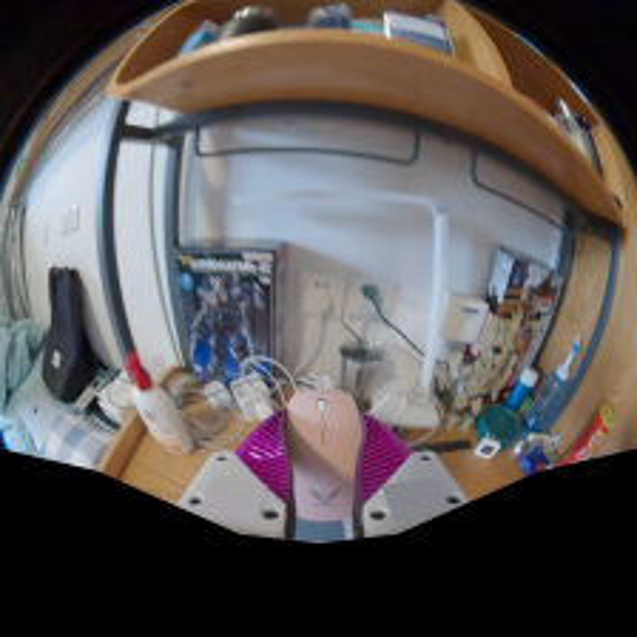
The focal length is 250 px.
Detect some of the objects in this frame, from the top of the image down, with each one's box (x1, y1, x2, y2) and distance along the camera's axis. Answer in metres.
- model kit box: [176, 242, 287, 384]; 0.419 m
- white bottle: [128, 353, 193, 455]; 0.287 m
- blue bottle: [506, 367, 537, 412]; 0.428 m
- white power strip: [230, 373, 273, 421]; 0.434 m
- green round container: [475, 404, 520, 449]; 0.425 m

